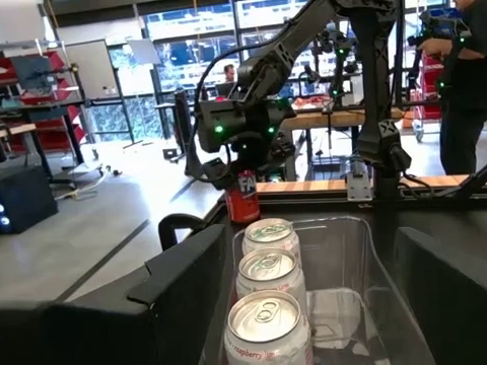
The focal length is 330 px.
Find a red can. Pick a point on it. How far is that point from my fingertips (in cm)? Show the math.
Where the fingertips would meet: at (312, 243), depth ≈ 11.0 cm
Red can: at (241, 198), depth ≈ 67.6 cm
Ahead = object depth − fingertip depth = 67.6 − 11.0 = 56.6 cm
Right of the fingertips ≈ -9.3 cm
Down from the fingertips ≈ 0.7 cm
Straight-line distance = √(ahead² + right² + down²) = √(56.6² + (-9.3)² + 0.7²) = 57.4 cm
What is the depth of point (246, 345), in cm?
23.0
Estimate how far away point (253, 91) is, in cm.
48.6
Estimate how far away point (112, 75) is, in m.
4.541
